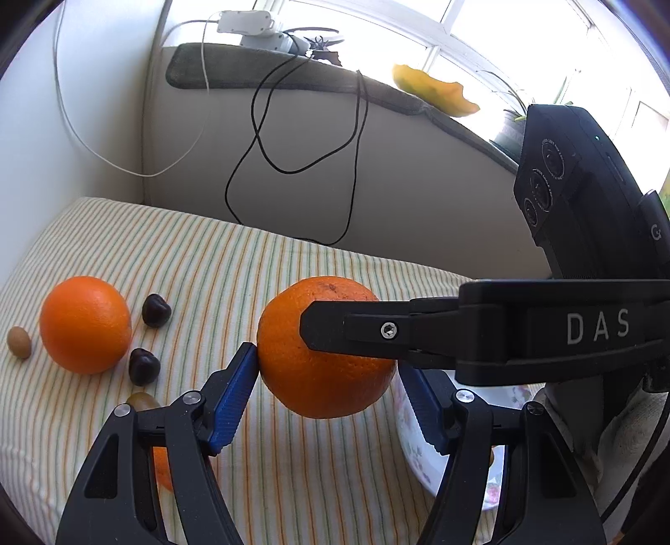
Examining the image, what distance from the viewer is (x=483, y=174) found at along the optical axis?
415 mm

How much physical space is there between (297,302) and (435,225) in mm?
477

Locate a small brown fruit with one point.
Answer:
(19, 342)

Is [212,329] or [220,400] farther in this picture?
[212,329]

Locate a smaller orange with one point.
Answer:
(86, 323)

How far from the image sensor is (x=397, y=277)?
294mm

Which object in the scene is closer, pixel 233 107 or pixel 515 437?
pixel 515 437

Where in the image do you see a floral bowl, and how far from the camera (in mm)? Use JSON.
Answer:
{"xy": [419, 457], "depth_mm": 131}

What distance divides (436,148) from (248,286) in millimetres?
388

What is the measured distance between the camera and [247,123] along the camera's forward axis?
13.18 inches

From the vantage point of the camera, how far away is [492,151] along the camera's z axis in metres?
0.380

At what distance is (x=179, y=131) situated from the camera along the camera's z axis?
1.065 feet

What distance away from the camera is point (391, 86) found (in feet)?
1.031

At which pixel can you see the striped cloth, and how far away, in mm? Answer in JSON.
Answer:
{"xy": [210, 260], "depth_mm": 218}

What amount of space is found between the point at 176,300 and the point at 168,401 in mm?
83

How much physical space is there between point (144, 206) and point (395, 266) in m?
0.311

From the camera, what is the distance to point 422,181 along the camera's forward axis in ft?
1.416

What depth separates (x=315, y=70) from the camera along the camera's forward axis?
0.944 ft

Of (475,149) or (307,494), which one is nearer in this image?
(307,494)

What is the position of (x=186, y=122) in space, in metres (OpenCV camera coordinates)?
(-0.236, -0.256, 0.316)

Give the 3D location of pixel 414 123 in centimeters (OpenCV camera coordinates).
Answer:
(13.9, -25.6, 35.2)

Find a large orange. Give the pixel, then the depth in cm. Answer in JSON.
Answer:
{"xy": [323, 369], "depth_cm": 9.6}

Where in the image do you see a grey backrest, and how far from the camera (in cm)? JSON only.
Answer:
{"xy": [377, 189], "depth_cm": 44.3}
